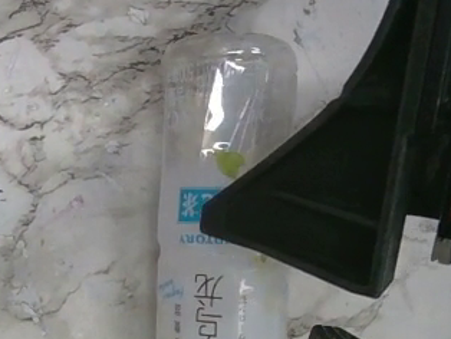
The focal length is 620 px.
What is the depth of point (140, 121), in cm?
31.7
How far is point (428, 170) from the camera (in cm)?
19.9
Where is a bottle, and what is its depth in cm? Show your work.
Position in the image: (227, 72)
Opposite edges: (159, 258), (274, 261)
Apparent size = sqrt((274 - 159)**2 + (261 - 258)**2) = 115 px
True size ~ 5.2 cm
Distance = focal length * true size / apparent size = 620 * 5.2 / 115 = 28.0 cm
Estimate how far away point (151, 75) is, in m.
0.319
